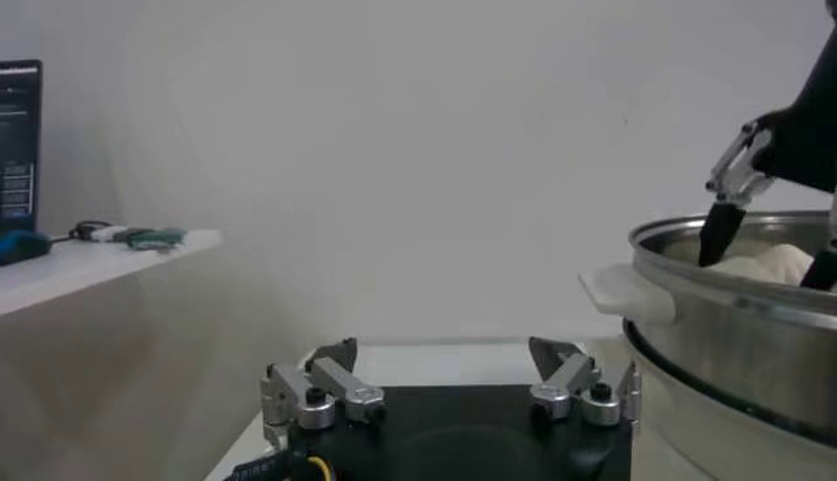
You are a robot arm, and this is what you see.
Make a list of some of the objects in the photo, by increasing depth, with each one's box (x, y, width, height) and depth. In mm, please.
1. silver metal steamer pot: [581, 212, 256, 235]; 210 mm
2. blue computer mouse: [0, 230, 52, 35]; 431 mm

